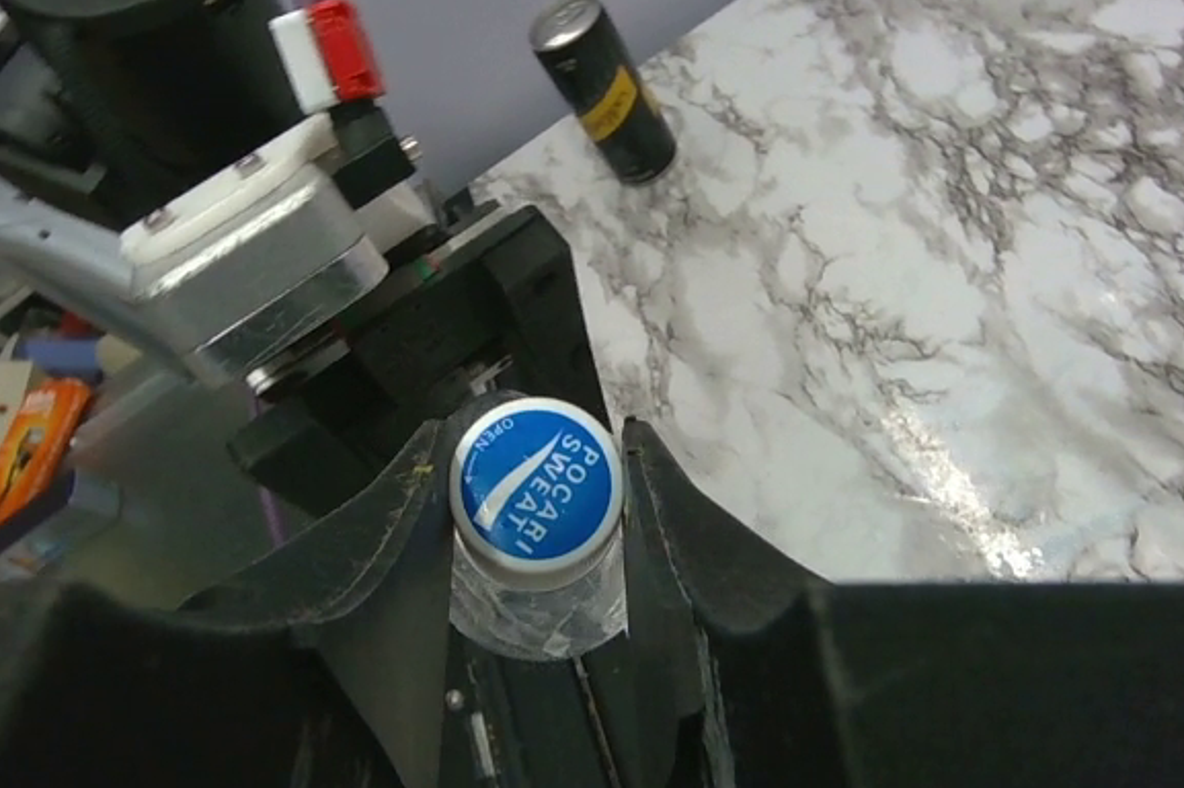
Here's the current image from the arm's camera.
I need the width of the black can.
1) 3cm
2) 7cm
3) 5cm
3) 5cm

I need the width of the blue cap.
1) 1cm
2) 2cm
2) 2cm

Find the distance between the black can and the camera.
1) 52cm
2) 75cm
1) 52cm

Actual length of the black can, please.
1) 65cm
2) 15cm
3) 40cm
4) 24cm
2) 15cm

